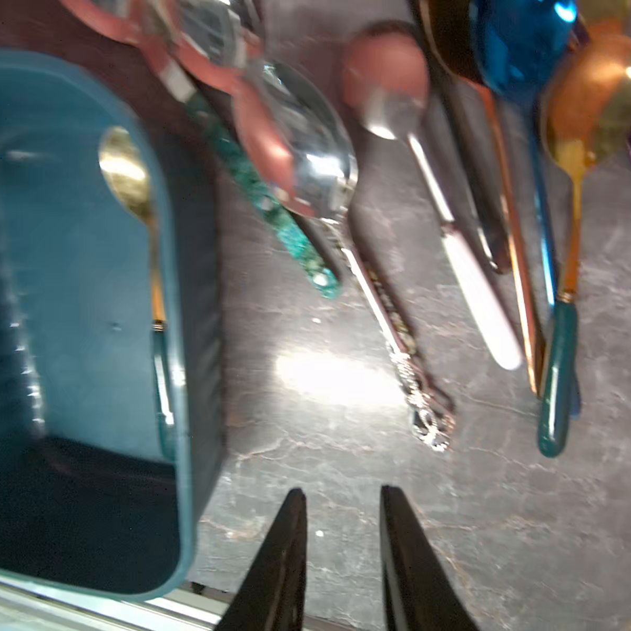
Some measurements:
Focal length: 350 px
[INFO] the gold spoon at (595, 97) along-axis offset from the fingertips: 10 centimeters
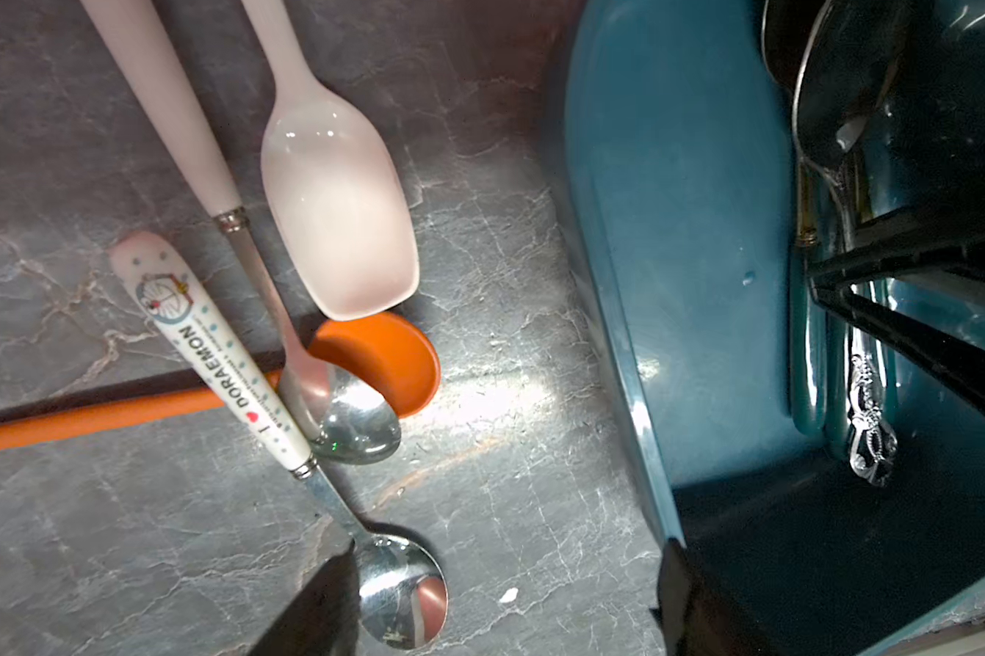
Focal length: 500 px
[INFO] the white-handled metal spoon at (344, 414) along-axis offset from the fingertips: 7 centimeters
